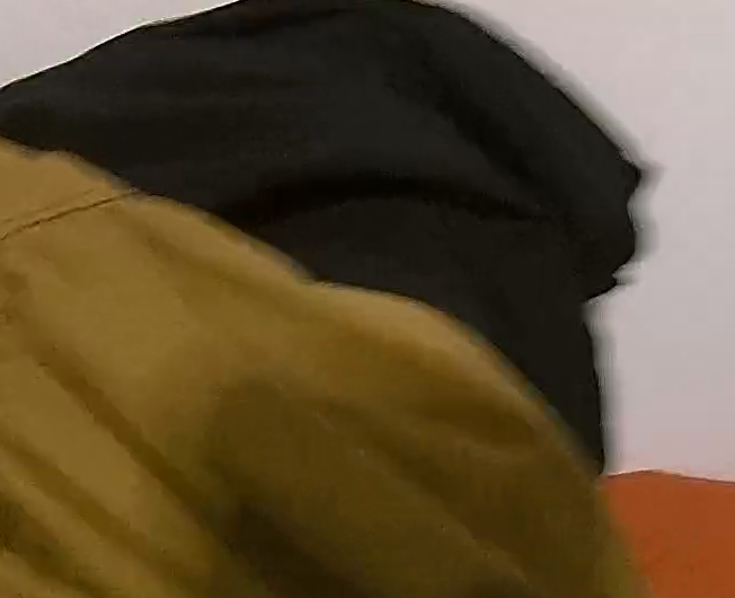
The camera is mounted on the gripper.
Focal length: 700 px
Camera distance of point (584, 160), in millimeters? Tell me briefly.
Around 346 mm.

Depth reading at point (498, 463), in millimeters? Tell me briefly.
Roughly 133 mm from the viewpoint.

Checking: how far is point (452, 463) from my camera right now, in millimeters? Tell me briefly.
The depth is 130 mm.

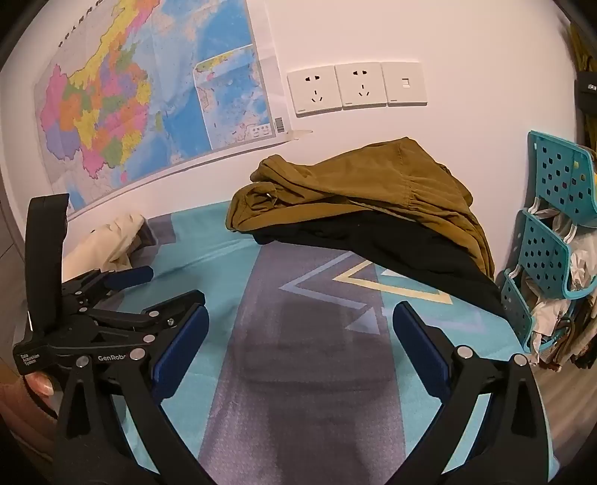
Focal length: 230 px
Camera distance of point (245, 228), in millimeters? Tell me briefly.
Around 366 mm.

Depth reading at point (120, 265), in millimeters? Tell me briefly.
Roughly 361 mm from the viewpoint.

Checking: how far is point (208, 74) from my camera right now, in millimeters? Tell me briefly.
The depth is 328 mm.

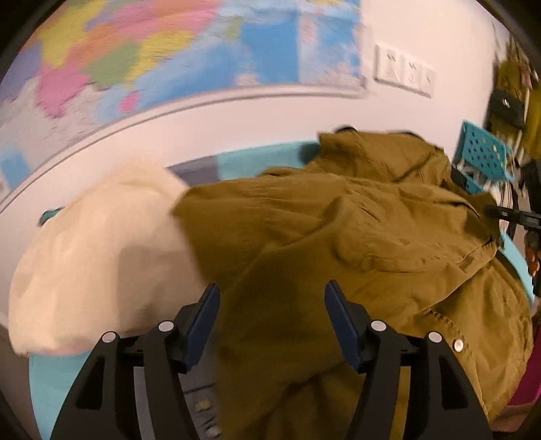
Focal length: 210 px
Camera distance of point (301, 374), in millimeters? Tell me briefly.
Around 116 mm.

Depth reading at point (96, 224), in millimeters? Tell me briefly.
Roughly 162 mm from the viewpoint.

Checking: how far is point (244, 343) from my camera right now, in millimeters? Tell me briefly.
The depth is 138 mm.

